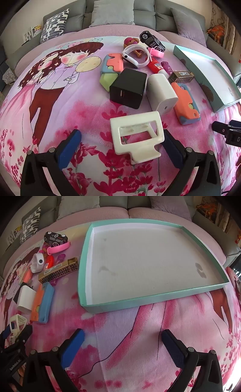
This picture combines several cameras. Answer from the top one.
the black charger seen at 128,88 breadth ... 40 mm
the white bracket seen at 135,135 depth value ... 101 mm
line length the black charger seen at 128,88 to the white bracket seen at 135,135 ... 56 mm
farthest of the black charger seen at 128,88 and the toy car seen at 152,40 ... the toy car
